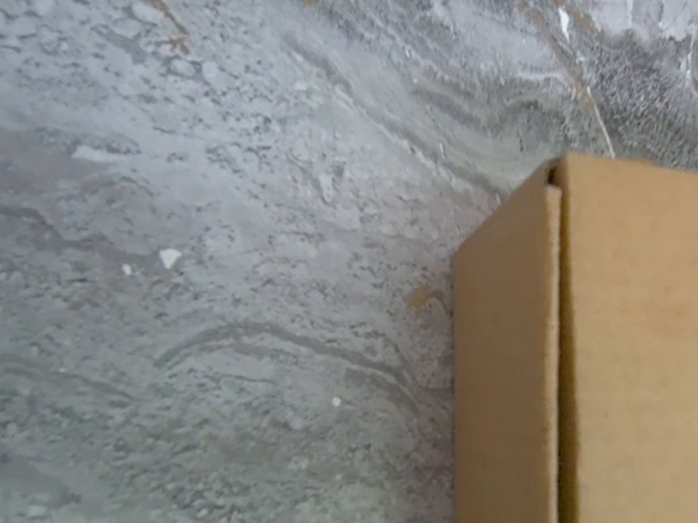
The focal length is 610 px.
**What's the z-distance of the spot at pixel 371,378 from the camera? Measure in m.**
0.14 metres

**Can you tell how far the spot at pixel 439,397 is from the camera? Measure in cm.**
14 centimetres

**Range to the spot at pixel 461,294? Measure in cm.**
14 centimetres

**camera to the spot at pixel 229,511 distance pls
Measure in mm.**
129 millimetres

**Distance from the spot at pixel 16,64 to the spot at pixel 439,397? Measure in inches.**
4 inches

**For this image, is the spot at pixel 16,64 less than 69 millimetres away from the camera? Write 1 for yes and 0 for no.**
0

